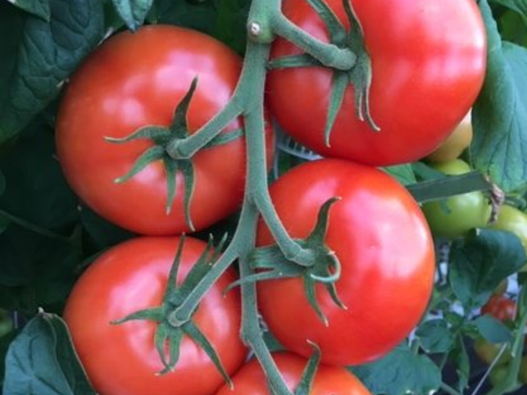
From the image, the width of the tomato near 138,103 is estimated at 3.1 inches.
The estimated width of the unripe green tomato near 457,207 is 1.9 inches.
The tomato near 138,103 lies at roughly 18.2 inches from the camera.
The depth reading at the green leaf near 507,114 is 19.2 inches.
